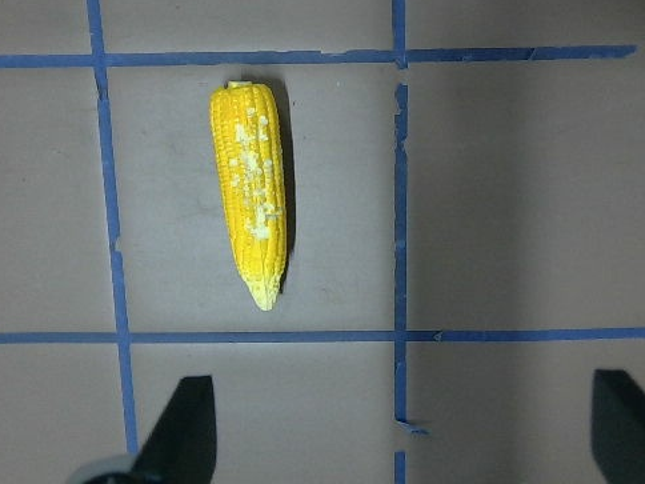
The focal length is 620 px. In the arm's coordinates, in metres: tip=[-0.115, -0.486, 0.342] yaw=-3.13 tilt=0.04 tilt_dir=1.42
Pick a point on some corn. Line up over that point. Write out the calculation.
Corn: at (244, 116)
Where the gripper would land: (370, 173)
Gap right in the picture ≈ -0.091 m
Gap up in the picture ≈ 0.051 m
Picture right, in the arm's axes = (cos(yaw), sin(yaw)) = (cos(-3.13), sin(-3.13)) = (-1.000, -0.012)
Picture up, in the arm's axes = (-sin(yaw), cos(yaw)) = (0.012, -1.000)
Move = gap right * picture right + gap up * picture up = -0.091 * (-1.000, -0.012) + 0.051 * (0.012, -1.000) = (0.092, -0.050) m
Goal = tip + move = (-0.115, -0.486) + (0.092, -0.050) = (-0.023, -0.536) m
Length of the move = sqrt(0.092^2 + (-0.050)^2) = 0.105 m
Lined up before moving (within 0.02 m)? 0.105 >= 0.02, so no
